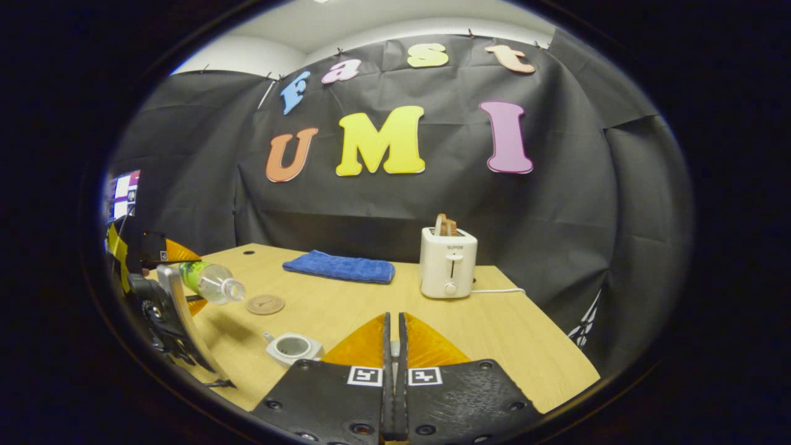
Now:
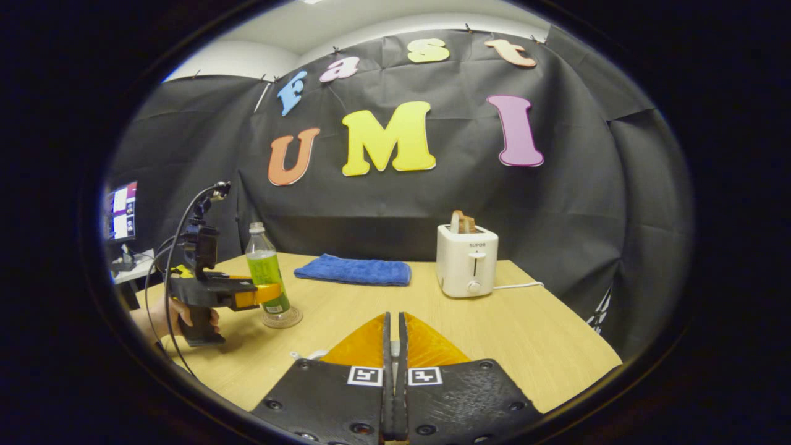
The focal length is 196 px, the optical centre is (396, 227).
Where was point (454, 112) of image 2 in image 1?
[447, 117]
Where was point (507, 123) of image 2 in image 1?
[497, 130]
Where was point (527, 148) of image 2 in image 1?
[517, 155]
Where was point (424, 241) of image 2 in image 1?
[410, 243]
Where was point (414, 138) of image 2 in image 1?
[406, 142]
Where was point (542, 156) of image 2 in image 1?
[532, 163]
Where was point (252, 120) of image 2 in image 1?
[255, 117]
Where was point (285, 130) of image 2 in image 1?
[285, 129]
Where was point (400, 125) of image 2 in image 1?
[394, 128]
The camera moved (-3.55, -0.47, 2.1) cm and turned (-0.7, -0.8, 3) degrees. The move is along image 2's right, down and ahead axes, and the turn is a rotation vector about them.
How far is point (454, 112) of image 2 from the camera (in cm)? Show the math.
Match in image 1: (447, 117)
Lens distortion: too large to triangulate
Depth by eye ≈ 54.0 cm
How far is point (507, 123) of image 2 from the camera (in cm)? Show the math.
Match in image 1: (497, 130)
Lens distortion: too large to triangulate
Depth by eye ≈ 46.5 cm
